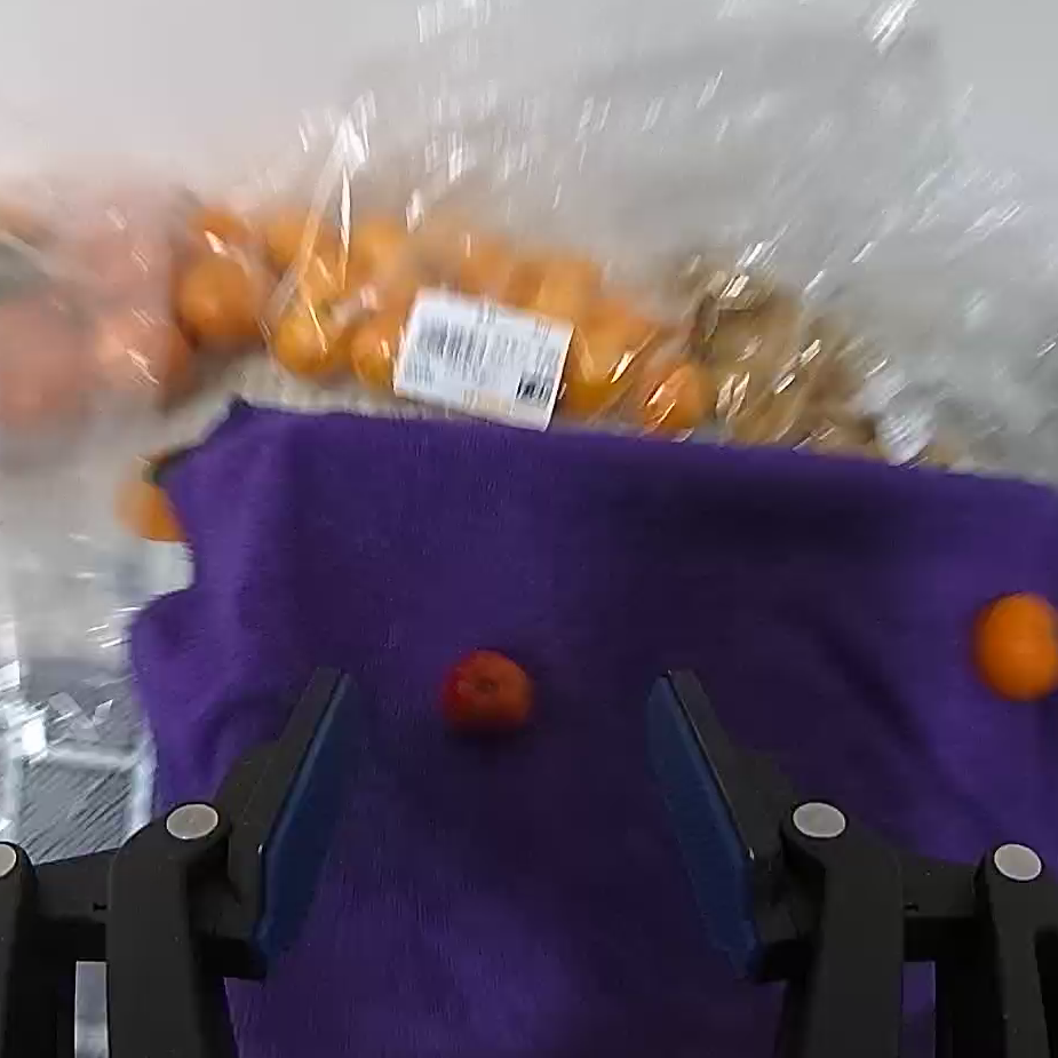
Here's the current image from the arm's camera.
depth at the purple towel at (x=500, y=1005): 138 mm.
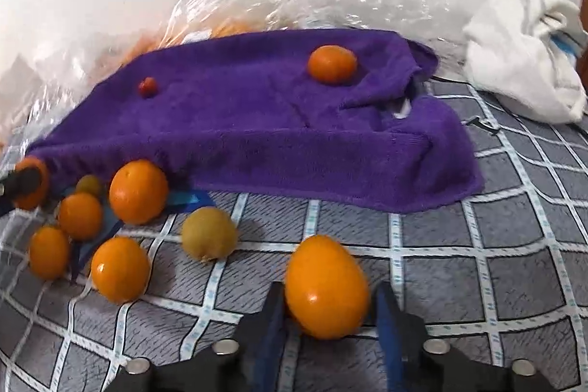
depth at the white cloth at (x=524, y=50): 183 mm.
